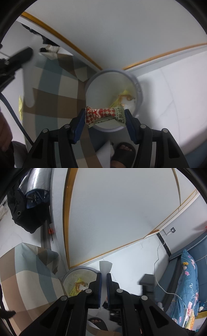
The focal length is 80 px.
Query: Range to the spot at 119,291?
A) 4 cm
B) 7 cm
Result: B
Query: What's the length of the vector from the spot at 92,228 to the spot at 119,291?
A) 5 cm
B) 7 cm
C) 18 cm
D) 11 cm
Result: C
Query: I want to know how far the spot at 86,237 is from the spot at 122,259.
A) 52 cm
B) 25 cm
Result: A
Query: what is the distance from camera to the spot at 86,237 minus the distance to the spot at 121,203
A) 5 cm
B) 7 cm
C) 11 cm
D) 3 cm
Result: B
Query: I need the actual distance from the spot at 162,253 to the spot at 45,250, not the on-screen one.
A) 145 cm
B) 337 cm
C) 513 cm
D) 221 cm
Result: A
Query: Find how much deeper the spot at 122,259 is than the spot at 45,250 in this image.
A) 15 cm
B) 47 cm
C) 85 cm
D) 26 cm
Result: B
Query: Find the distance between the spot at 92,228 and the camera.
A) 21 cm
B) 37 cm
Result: A
